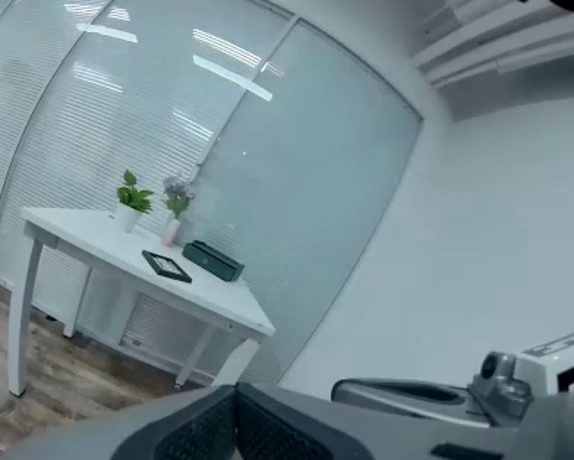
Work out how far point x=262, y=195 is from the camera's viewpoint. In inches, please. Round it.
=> 47 inches
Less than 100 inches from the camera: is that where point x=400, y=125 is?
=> Yes
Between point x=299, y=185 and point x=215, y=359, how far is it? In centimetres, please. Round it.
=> 112 centimetres
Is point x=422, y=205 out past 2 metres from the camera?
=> No
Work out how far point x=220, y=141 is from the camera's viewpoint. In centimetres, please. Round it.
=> 110 centimetres
